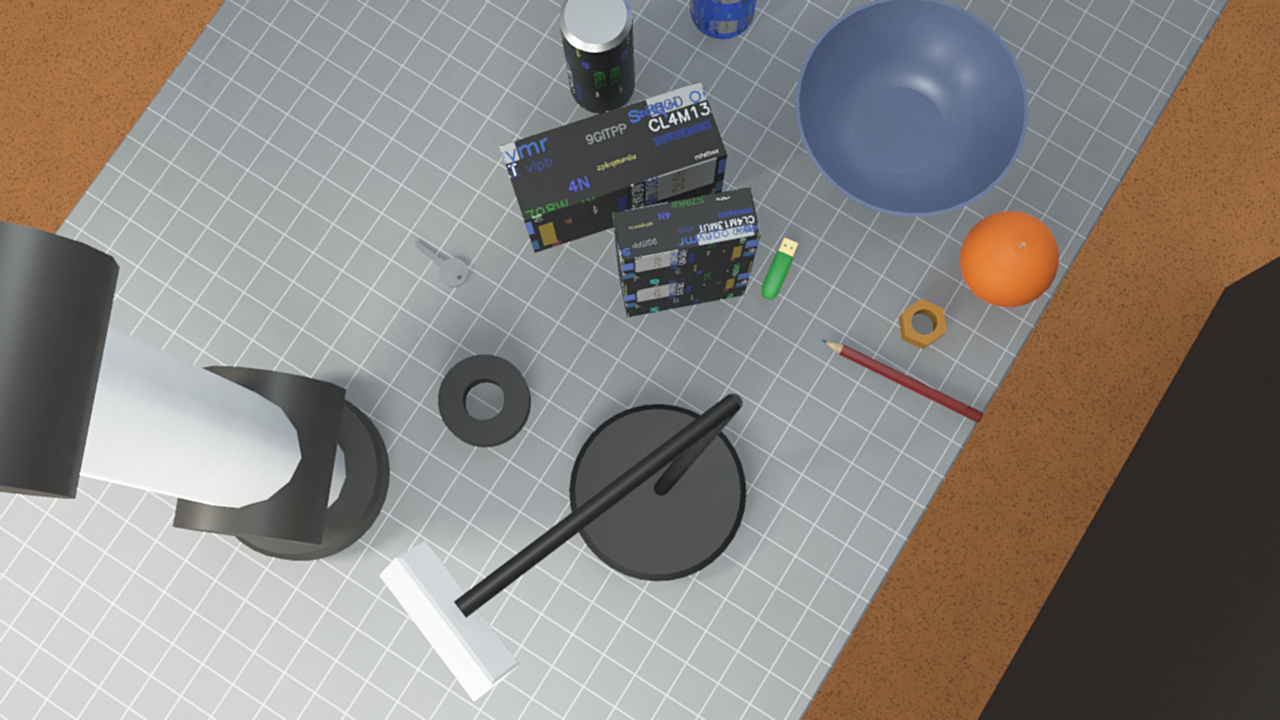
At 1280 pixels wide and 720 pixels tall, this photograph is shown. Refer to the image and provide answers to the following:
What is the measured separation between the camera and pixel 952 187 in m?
1.093

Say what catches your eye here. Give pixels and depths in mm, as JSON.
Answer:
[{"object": "plug", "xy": [778, 269], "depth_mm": 1093}, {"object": "bowl", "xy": [911, 107], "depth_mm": 1123}]

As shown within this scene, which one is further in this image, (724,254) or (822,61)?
(822,61)

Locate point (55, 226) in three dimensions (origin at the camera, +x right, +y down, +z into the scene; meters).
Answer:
(-0.867, -0.198, 2.067)

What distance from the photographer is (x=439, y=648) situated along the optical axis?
794 mm

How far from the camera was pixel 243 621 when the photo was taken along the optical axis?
105.8 cm

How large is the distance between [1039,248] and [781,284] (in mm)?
196

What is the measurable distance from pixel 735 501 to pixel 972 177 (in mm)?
314

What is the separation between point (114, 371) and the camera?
66.3cm

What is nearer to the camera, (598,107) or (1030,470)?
(598,107)

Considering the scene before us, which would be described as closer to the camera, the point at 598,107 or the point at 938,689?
the point at 598,107

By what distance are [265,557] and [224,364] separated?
155mm

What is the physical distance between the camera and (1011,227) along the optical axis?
1.041 metres

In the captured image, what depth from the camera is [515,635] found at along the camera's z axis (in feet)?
3.459

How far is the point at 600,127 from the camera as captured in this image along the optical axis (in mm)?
1029

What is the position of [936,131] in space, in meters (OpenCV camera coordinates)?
(0.238, -0.183, 1.119)

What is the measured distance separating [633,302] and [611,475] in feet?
0.434

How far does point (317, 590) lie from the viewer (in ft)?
3.484
